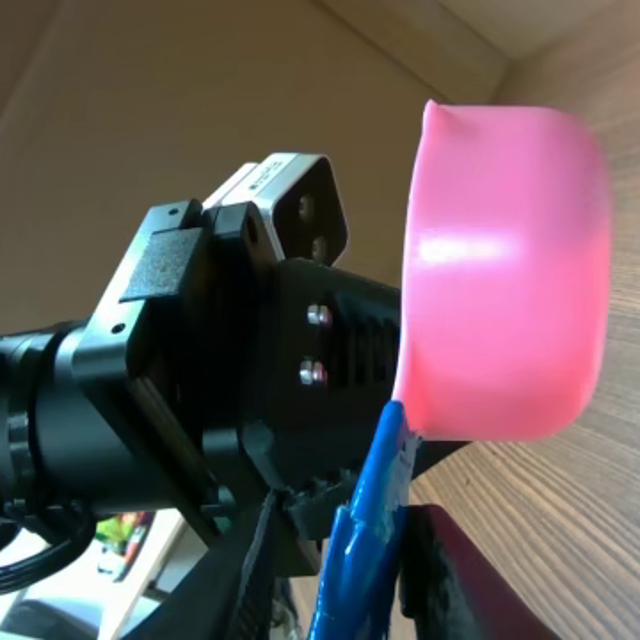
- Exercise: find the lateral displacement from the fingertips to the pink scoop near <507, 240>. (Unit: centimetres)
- From here, 2.8 centimetres to the right.
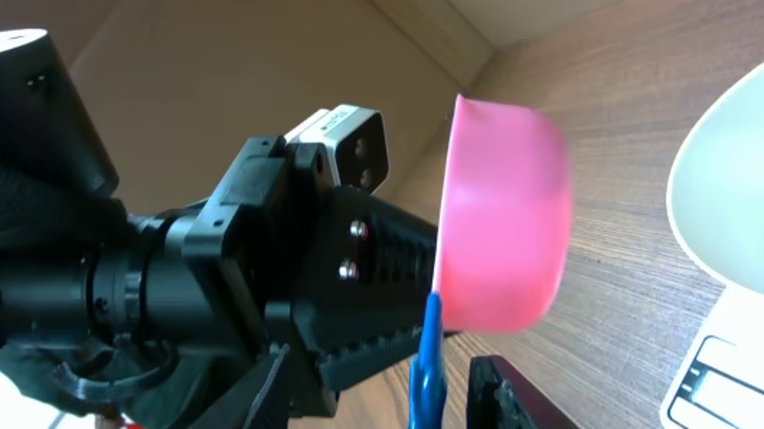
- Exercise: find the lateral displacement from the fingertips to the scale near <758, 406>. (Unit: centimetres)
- From here, 18.8 centimetres to the right.
